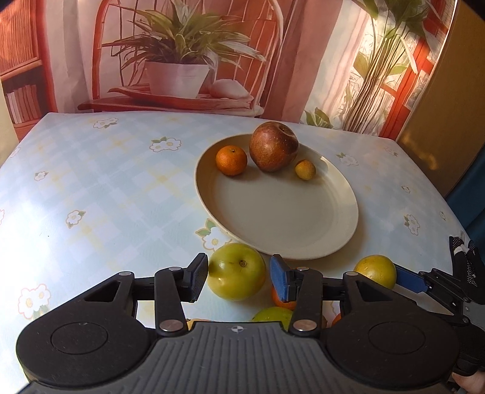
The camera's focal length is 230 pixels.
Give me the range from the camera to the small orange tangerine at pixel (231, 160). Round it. 10 inches
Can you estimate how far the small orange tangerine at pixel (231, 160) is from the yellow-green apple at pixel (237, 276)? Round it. 6 inches
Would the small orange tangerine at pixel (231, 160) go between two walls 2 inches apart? yes
